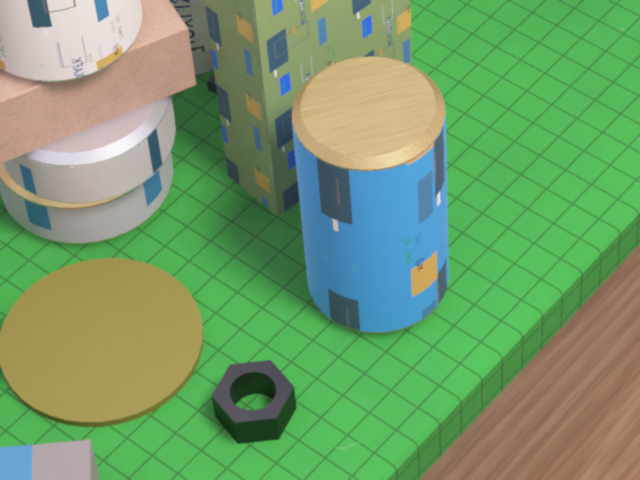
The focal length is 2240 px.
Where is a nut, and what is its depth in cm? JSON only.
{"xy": [251, 384], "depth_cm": 101.0}
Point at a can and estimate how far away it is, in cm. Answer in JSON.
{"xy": [373, 192], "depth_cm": 95.2}
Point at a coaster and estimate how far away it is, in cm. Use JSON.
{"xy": [101, 342], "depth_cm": 103.4}
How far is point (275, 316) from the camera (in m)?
1.043
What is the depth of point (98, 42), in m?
0.981
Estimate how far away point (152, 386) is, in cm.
101.7
